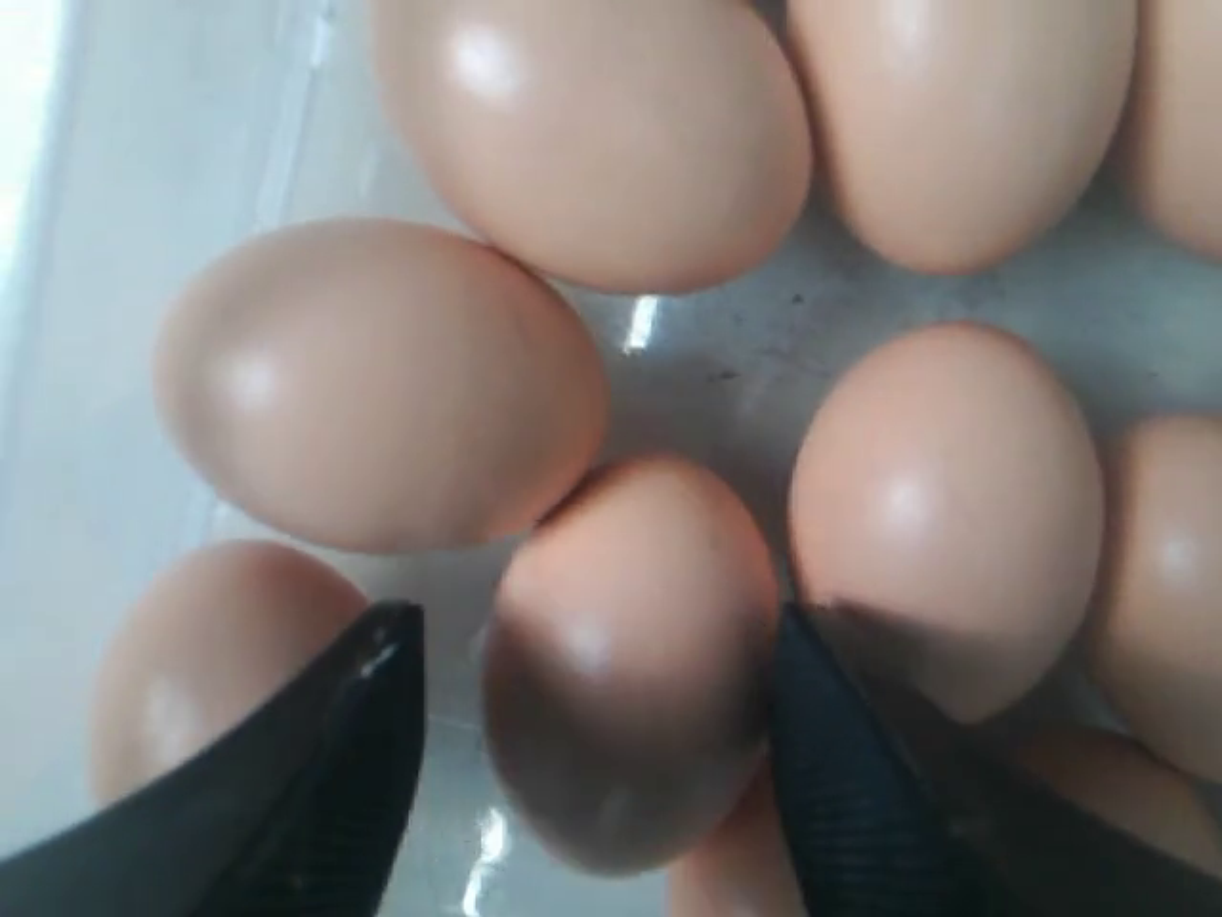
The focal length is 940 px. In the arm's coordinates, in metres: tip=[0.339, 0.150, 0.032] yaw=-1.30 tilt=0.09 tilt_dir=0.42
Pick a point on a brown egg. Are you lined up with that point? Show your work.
Brown egg: pixel (375, 383)
Spot straight below the gripper: (604, 668)
Error right in the picture ≈ -0.027 m
Error up in the picture ≈ 0.039 m
Picture right, in the arm's axes = (cos(yaw), sin(yaw)) = (cos(-1.30), sin(-1.30)) = (0.267, -0.964)
Picture up, in the arm's axes = (-sin(yaw), cos(yaw)) = (0.964, 0.267)
Move = error right × picture right + error up × picture up = -0.027 × (0.267, -0.964) + 0.039 × (0.964, 0.267) = (0.030, 0.036) m
Goal = tip + move = (0.339, 0.150) + (0.030, 0.036) = (0.369, 0.186) m
Length of the move = √(0.030² + 0.036²) = 0.047 m
Lined up (within 0.02 m)? 0.047 ≥ 0.02, so no
